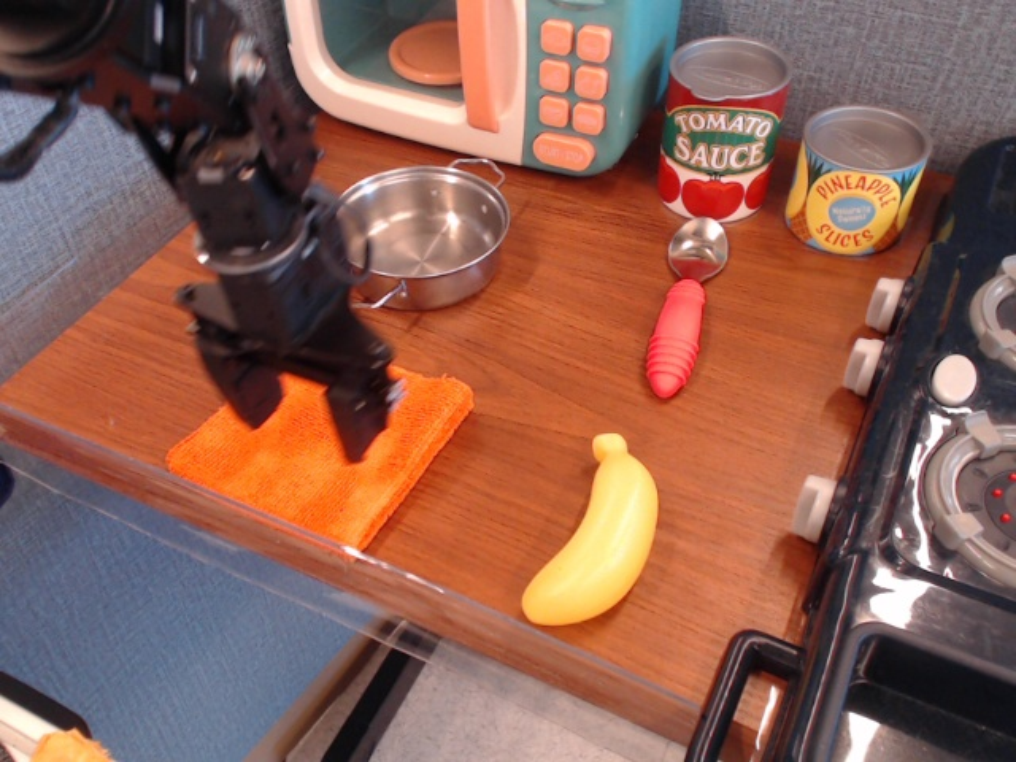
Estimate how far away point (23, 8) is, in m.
0.212
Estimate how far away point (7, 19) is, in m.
0.212
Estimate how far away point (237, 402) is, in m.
0.420
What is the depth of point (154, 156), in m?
0.318
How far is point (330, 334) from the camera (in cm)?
37.5
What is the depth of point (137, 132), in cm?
30.8
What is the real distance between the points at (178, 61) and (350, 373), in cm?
14.5
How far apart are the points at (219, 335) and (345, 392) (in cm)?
6.6
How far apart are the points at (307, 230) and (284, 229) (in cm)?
1.2
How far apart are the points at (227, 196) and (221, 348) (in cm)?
9.5
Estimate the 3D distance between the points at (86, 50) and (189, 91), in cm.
3.7
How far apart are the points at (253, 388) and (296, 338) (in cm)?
6.3
